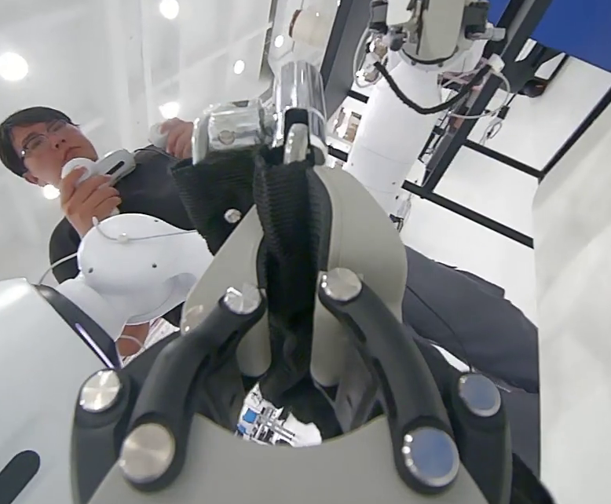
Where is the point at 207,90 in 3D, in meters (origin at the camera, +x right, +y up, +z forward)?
(-1.369, 2.215, 4.924)

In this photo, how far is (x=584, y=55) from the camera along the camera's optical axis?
1418mm

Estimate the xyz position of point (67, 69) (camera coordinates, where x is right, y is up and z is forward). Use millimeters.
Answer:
(-2251, 1698, 3274)

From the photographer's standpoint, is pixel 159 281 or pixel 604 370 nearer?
pixel 604 370

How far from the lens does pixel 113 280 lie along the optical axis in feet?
1.464

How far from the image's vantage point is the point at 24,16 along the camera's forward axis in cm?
273.0

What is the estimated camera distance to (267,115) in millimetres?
115

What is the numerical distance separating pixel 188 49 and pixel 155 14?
64.3 cm

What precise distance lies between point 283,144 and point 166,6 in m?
4.842

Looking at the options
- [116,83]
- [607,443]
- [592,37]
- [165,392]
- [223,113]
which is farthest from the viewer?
[116,83]

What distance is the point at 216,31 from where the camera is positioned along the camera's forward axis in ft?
14.966

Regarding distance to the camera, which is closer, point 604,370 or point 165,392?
point 165,392

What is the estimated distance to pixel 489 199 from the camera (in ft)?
7.402

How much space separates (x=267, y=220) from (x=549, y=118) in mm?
2355

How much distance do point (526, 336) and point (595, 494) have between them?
1.919 ft

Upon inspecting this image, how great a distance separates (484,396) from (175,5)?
4.971 m

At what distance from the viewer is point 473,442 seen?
0.220ft

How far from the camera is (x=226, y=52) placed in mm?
4842

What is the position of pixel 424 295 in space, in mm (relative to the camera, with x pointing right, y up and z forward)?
(259, -94, 843)

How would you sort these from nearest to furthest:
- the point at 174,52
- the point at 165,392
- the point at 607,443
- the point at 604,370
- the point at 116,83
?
the point at 165,392 < the point at 607,443 < the point at 604,370 < the point at 116,83 < the point at 174,52

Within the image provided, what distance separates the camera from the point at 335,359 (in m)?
0.092

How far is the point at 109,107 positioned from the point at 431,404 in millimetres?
4644

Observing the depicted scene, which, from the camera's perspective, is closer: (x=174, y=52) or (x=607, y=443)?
(x=607, y=443)
